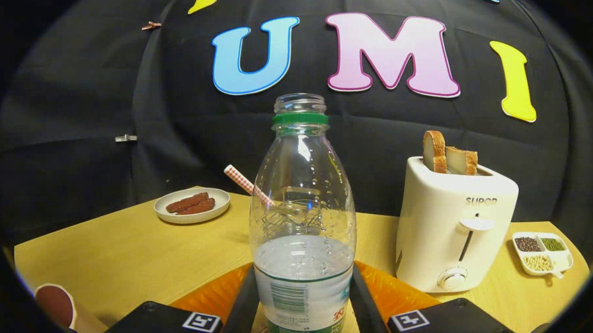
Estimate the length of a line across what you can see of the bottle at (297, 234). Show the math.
True span ≈ 5.5 cm
Edge pixels: (250, 234), (356, 236)
Span in pixels = sqrt((356 - 250)^2 + (236 - 234)^2) = 106 px
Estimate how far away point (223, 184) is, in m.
0.74
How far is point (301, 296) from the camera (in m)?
0.10
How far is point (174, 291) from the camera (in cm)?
20.0
